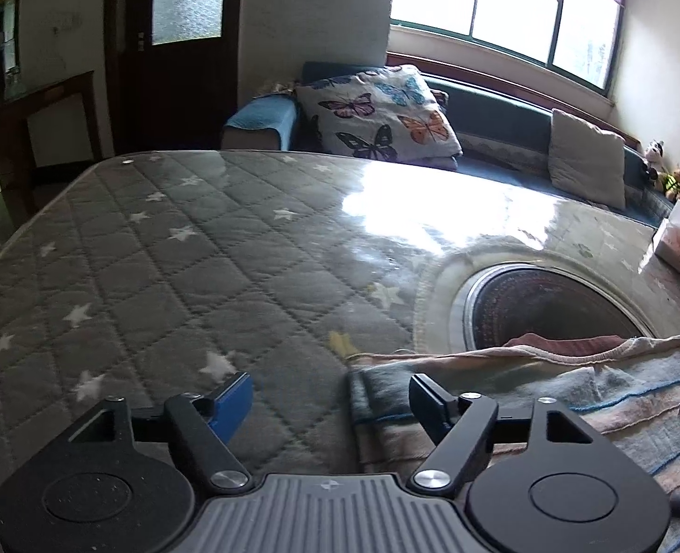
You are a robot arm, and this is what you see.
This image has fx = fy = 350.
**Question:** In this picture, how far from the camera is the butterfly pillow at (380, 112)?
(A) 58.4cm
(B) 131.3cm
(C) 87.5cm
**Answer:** (B) 131.3cm

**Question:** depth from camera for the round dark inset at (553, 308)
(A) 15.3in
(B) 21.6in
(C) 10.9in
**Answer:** (C) 10.9in

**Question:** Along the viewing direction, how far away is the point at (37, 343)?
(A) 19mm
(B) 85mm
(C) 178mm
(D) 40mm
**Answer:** (C) 178mm

